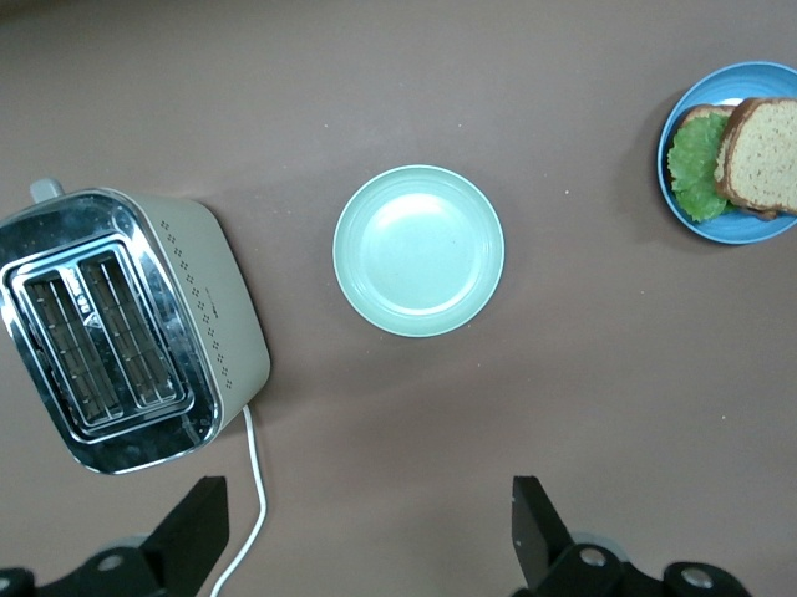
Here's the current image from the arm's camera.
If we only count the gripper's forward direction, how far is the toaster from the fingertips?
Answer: Approximately 0.269 m.
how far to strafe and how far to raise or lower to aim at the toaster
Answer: Left 0.233 m / up 0.026 m.
